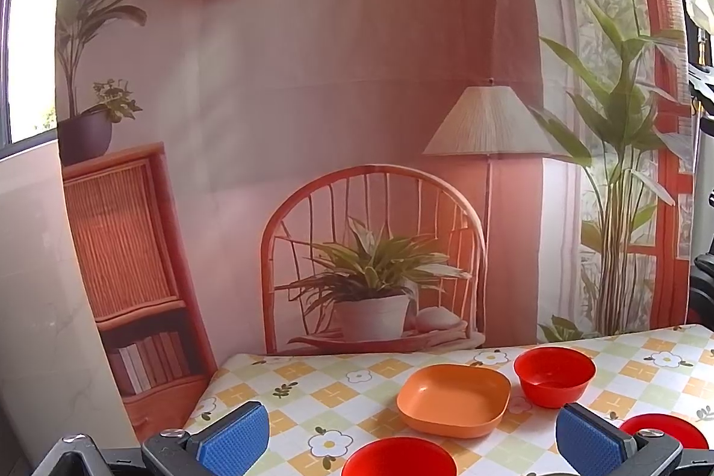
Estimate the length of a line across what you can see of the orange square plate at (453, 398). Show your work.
Actual span ≈ 15.1 cm
Opposite edges: (397, 394), (507, 407)
Apparent span = √((507 − 397)² + (407 − 394)²) = 111 px
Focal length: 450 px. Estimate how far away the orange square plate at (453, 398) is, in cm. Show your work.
Distance = focal length × actual span ÷ apparent span = 450 × 15.1 ÷ 111 = 61.2 cm
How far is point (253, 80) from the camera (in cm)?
62.8
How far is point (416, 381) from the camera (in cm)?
64.6
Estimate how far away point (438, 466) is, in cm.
46.0
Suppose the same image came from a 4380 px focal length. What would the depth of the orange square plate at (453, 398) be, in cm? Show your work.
Distance = focal length × actual span ÷ apparent span = 4380 × 15.1 ÷ 111 = 595.8 cm
